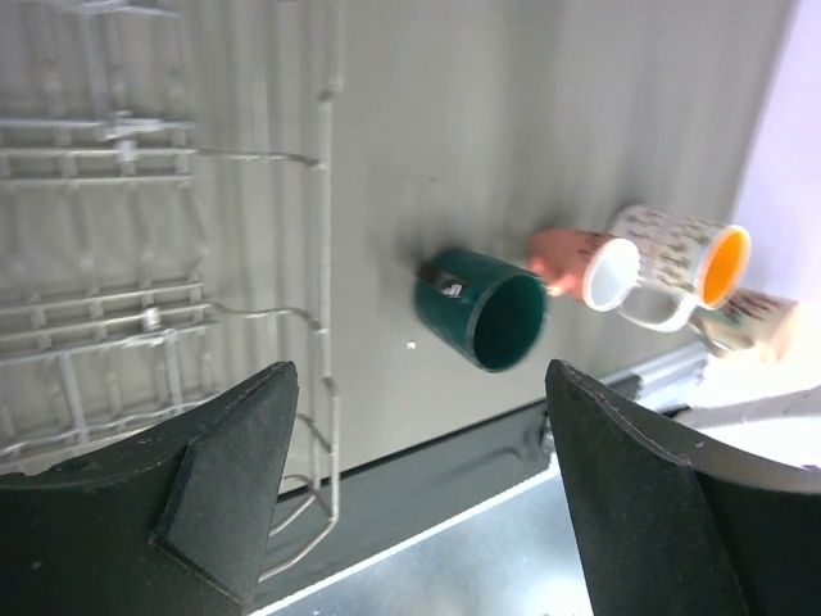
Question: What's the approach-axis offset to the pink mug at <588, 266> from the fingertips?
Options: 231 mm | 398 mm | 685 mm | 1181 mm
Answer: 231 mm

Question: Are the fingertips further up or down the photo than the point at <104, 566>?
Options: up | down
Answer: up

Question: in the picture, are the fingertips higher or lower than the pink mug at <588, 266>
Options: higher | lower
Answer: lower

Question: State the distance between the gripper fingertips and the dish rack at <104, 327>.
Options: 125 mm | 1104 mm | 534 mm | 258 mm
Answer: 258 mm

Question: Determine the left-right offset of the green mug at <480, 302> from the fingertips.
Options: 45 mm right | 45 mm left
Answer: 45 mm right

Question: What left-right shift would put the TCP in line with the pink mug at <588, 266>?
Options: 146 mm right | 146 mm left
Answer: 146 mm right

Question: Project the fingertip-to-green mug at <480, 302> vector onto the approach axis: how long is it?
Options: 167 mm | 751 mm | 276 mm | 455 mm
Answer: 167 mm

